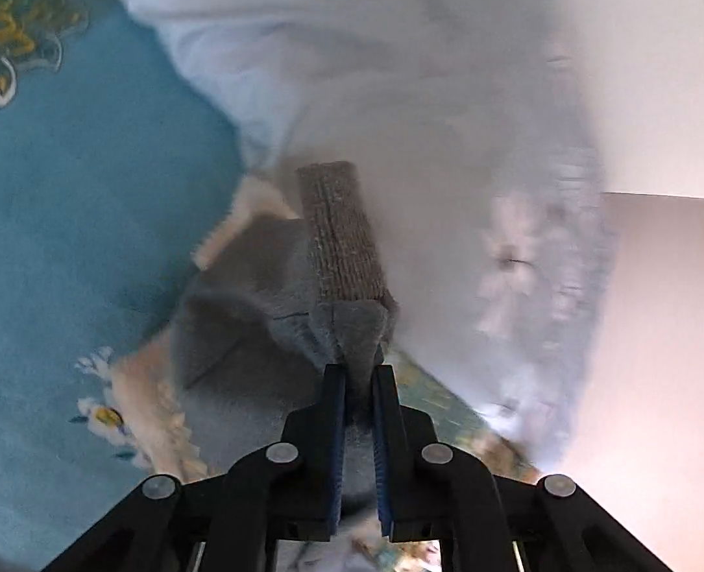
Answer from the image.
What is the depth value of pixel column 666, row 91? Measure in centimeters.
=> 78.6cm
What is the depth value of pixel column 610, row 142? Measure in centimeters.
=> 106.3cm
What is the depth value of pixel column 427, row 362? Measure in centimeters.
=> 52.4cm
What is the depth value of pixel column 238, row 20? Measure in centimeters.
=> 23.1cm
What is the depth value of pixel column 225, row 35? Measure in centimeters.
=> 23.5cm
